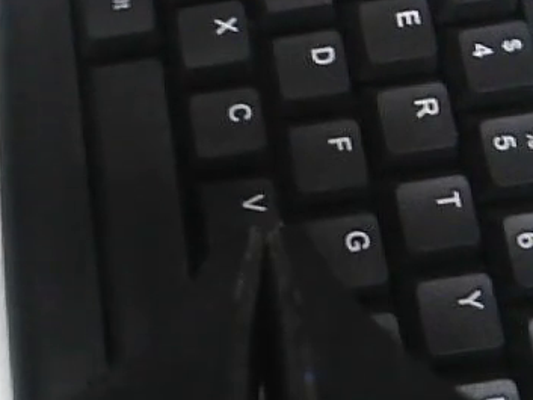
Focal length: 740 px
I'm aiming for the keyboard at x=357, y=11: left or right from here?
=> Hmm, right.
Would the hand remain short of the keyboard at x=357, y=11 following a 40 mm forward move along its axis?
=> yes
